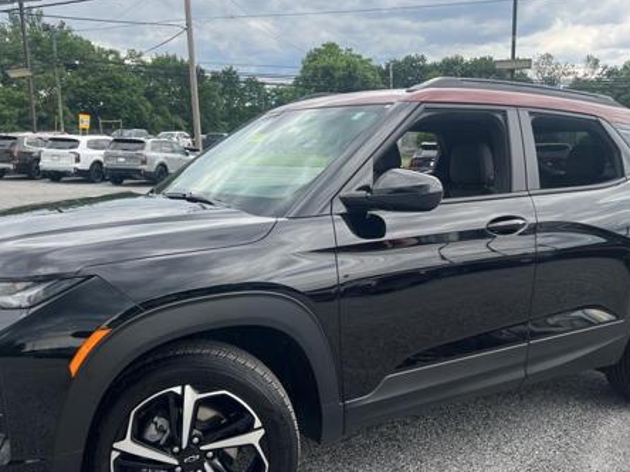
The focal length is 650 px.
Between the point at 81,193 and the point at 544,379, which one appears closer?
the point at 544,379

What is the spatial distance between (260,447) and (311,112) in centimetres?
170

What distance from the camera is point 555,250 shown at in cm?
321

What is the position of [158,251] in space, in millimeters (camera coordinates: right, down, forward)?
(-546, 55, 2279)

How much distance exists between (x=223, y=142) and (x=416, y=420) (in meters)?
1.93

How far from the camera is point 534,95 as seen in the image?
11.4 ft

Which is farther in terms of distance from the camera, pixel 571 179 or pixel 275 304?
pixel 571 179

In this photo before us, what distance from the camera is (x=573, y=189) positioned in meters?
3.44

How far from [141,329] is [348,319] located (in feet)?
2.70

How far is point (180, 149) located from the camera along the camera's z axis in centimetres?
2344

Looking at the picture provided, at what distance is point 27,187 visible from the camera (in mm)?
20681

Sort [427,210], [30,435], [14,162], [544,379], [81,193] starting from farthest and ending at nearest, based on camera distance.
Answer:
[14,162] > [81,193] > [544,379] > [427,210] > [30,435]

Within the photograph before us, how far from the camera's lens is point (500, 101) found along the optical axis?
10.7ft

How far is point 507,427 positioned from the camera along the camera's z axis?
11.7 feet

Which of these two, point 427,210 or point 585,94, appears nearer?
point 427,210

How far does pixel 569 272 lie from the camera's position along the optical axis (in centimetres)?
328

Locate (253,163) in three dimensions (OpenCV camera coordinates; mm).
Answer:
(-303, -354, 3237)

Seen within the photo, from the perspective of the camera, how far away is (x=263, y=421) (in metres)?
2.40

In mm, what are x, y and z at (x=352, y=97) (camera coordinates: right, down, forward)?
(186, -685, 3268)

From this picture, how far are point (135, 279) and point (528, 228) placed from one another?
1.88 meters

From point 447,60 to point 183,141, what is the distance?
35092 millimetres

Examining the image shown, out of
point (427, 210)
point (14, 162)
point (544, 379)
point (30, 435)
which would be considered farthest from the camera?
point (14, 162)

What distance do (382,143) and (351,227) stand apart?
0.45m
